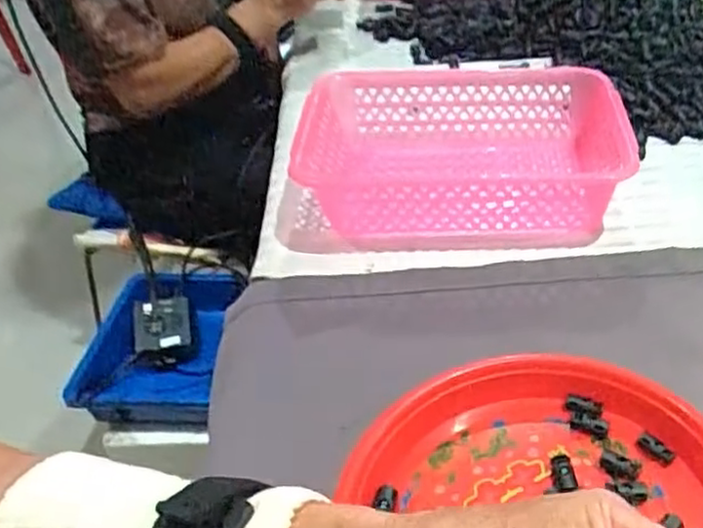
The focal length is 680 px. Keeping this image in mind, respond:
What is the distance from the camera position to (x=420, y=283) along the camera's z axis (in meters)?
0.600

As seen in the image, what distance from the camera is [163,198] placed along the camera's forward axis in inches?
43.81

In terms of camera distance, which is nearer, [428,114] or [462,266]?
[462,266]

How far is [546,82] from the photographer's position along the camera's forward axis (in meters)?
0.763

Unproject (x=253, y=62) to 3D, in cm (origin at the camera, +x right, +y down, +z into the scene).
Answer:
(-12.1, -26.8, 102.5)

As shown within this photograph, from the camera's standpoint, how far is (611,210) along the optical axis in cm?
65.6

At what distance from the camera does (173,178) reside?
1.081 metres

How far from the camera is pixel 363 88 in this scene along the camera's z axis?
30.47 inches

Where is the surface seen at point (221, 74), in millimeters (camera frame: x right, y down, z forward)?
(-161, -247, 1015)

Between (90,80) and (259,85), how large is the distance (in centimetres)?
21.2

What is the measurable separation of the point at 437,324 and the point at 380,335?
4.8 cm

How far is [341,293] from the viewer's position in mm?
607

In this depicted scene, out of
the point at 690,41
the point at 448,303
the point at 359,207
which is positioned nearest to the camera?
the point at 448,303

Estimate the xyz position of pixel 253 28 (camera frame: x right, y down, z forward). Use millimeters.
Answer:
(-122, -317, 1040)

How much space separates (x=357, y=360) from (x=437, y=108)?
0.329 metres

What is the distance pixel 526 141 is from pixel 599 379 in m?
0.383

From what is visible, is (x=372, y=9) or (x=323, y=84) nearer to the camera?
(x=323, y=84)

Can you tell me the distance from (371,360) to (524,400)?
0.494 feet

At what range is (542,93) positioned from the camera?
0.753m

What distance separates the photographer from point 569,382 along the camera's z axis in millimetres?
473

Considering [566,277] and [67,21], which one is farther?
[67,21]

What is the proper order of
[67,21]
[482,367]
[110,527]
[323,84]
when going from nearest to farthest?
[110,527] < [482,367] < [323,84] < [67,21]

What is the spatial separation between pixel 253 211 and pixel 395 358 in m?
0.516
